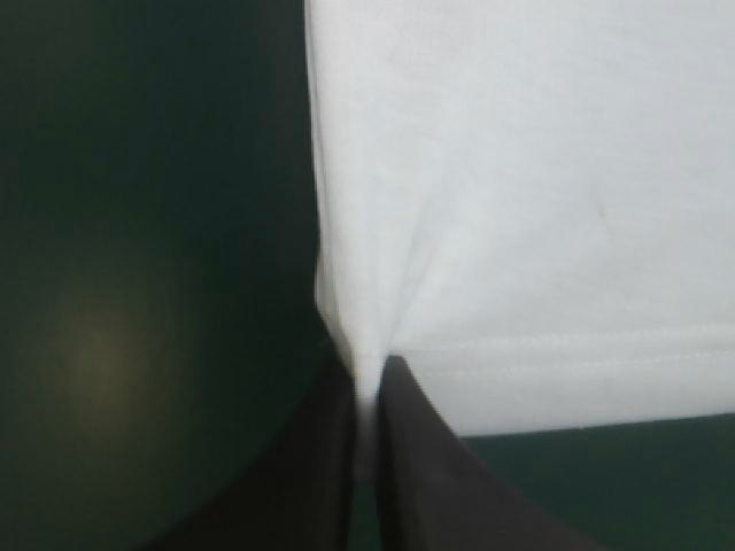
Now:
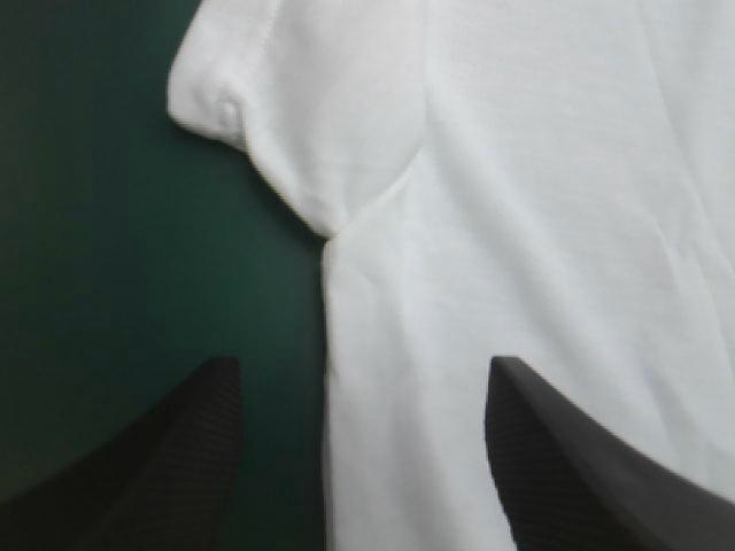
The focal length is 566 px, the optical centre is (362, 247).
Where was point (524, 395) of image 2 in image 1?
on the gripper
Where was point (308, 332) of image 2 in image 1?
out of view
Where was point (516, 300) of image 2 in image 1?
out of view
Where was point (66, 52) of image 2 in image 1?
out of view
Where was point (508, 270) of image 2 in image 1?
out of view
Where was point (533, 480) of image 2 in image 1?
on the gripper
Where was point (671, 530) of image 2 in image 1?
on the gripper
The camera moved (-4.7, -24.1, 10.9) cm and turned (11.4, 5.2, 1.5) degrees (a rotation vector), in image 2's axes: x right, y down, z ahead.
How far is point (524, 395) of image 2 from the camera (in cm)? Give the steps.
Match in image 1: it moves with the camera, so can't triangulate
Depth by eye: about 9.7 cm
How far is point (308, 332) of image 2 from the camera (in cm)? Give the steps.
Match in image 1: out of view, so can't triangulate
Depth by eye: about 16.5 cm
